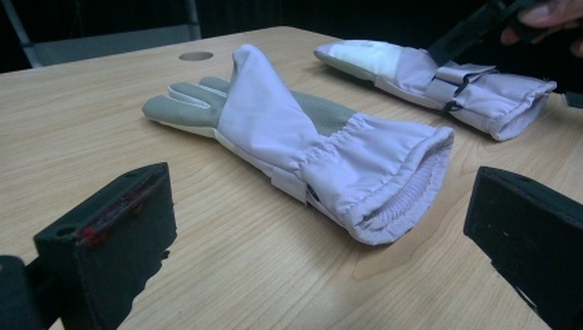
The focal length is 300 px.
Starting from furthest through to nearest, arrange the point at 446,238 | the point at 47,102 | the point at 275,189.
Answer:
the point at 47,102 > the point at 275,189 > the point at 446,238

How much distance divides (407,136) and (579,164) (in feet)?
0.54

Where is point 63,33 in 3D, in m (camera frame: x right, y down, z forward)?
(-0.713, -0.413, 0.927)

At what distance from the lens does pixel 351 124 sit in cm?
19.9

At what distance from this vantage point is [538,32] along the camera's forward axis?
9.95 inches

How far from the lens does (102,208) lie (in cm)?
6.3

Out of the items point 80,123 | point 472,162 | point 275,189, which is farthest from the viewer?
point 80,123

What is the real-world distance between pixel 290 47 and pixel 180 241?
0.41m

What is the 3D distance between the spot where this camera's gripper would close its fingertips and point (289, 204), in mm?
78

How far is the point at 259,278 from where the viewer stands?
14.6 centimetres

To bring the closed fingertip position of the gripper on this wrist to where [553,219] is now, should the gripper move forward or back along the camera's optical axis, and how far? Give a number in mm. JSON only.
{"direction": "back", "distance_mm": 50}

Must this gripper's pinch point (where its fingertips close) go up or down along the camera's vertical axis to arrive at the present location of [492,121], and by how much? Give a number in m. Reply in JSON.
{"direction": "up", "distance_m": 0.044}

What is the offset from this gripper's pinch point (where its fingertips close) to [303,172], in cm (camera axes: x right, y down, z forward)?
(-0.3, -0.3, 5.6)

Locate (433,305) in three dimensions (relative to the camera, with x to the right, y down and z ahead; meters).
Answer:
(0.065, 0.064, 0.136)

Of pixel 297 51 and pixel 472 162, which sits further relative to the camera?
pixel 297 51

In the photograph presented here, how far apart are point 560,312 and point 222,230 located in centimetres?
14.4

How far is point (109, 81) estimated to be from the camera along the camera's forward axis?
35.5cm

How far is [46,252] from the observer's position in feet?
0.18

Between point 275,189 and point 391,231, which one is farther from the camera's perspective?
point 275,189

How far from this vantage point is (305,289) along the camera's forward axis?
142 mm

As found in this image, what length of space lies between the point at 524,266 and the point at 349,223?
0.07 m

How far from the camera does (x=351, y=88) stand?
0.35 m

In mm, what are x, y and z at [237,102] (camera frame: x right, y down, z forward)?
(-40, -46, 220)

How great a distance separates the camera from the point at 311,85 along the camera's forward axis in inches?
13.81

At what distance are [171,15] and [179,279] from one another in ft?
3.88

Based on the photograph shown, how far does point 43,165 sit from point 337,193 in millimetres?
215

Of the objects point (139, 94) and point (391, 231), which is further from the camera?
point (139, 94)
